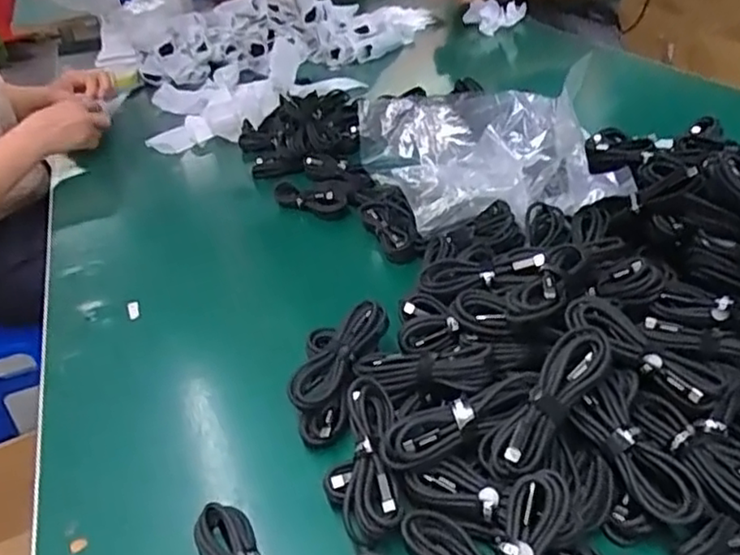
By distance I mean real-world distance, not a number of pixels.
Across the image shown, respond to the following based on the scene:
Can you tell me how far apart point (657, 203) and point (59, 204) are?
764mm

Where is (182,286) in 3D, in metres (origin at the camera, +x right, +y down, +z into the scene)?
(-0.199, 0.009, 0.683)

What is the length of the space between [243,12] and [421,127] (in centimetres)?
73.8

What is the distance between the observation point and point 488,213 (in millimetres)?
641

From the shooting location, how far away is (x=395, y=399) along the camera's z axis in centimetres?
48.4

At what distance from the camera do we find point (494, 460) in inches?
15.83

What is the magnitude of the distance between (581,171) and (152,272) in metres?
0.46

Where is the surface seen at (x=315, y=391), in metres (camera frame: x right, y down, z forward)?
(-0.042, 0.088, 0.495)

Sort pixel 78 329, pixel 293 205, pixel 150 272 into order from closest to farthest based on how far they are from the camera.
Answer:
1. pixel 78 329
2. pixel 150 272
3. pixel 293 205

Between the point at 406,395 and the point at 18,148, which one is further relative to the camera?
the point at 18,148

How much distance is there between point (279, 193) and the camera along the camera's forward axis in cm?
82.3

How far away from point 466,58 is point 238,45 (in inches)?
21.23

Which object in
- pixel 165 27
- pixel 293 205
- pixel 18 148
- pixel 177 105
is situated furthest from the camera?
pixel 165 27

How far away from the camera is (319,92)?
115.9 centimetres

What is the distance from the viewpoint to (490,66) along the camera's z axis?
1.44 metres

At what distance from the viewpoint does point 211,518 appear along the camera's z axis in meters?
0.43

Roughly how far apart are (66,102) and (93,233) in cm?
34.3

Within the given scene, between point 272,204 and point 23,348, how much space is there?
550 mm

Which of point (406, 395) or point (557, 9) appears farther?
point (557, 9)

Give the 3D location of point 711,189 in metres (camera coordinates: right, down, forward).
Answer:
(0.282, -0.073, 0.532)

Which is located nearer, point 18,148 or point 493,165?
point 493,165

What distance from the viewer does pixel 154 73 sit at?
131.5 centimetres

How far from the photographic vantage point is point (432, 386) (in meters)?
0.47
